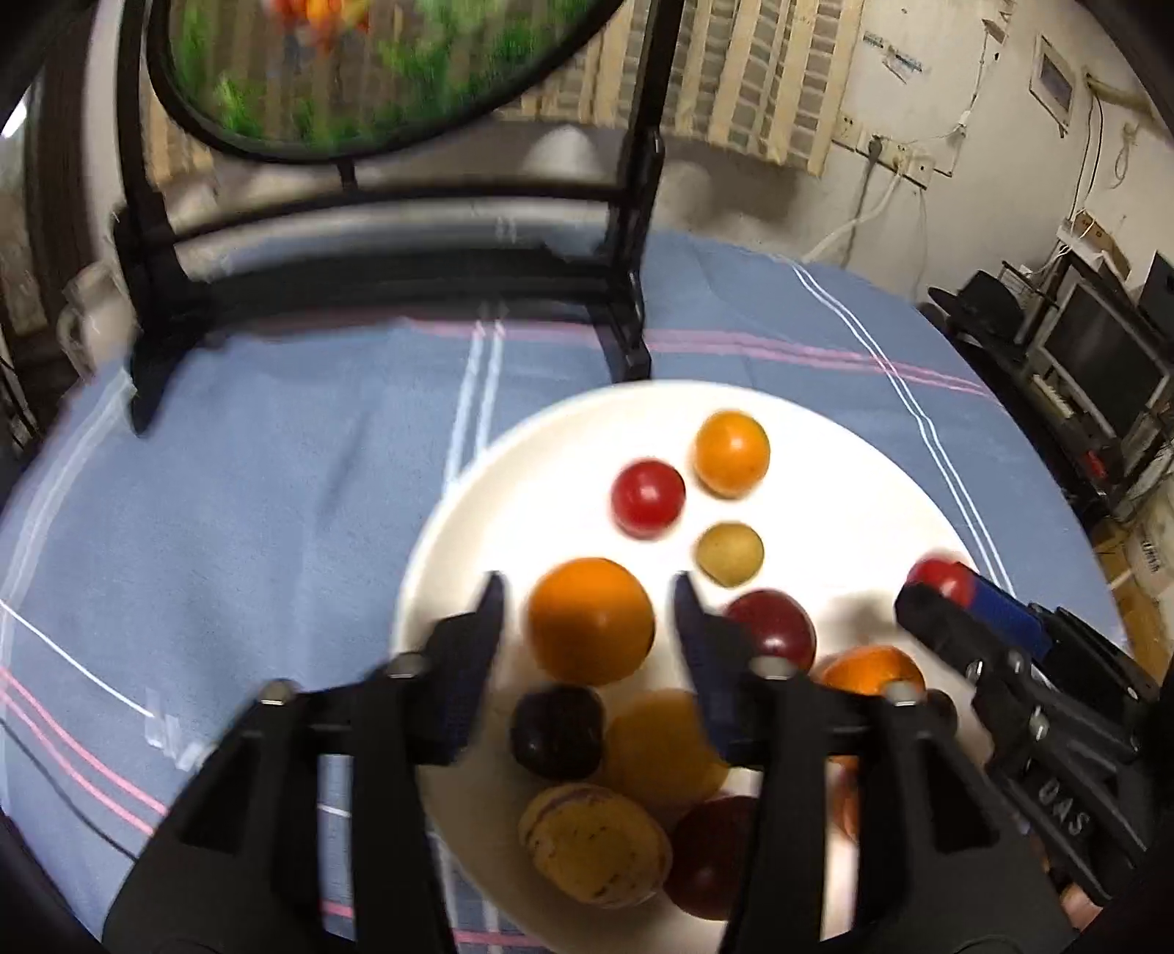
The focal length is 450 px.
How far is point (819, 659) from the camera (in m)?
0.16
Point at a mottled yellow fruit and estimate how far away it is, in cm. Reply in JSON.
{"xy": [595, 845], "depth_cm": 7.6}
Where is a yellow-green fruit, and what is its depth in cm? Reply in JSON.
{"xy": [728, 552], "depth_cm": 16.6}
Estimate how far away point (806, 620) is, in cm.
13.2
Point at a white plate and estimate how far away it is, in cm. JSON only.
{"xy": [844, 470], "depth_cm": 20.8}
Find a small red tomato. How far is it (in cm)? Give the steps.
Location: (648, 497)
Endpoints: (647, 458), (647, 539)
Size in the image = 539 - 458 = 81 px
True size: about 3.3 cm
Distance from the camera = focal length * true size / size in the image = 450 * 3.3 / 81 = 18.3 cm
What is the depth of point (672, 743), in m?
0.10
